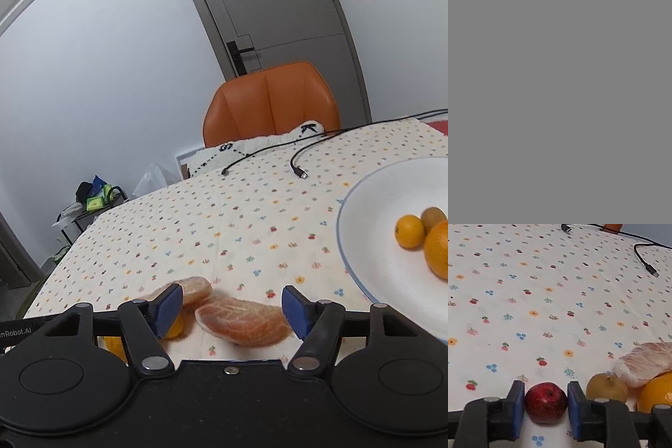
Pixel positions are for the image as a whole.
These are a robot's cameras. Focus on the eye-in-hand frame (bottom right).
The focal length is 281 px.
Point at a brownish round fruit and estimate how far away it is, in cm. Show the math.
Location: (606, 388)
Edges: (586, 385), (628, 389)
Size in the image = √((628 - 586)² + (389 - 385)²) = 42 px
True size ≈ 2.7 cm
Distance = focal length × true size / size in the image = 281 × 2.7 / 42 = 18.1 cm
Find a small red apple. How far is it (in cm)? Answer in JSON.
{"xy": [545, 402], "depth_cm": 14.3}
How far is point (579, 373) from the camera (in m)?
0.204
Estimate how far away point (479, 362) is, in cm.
18.3
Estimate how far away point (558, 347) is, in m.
0.220
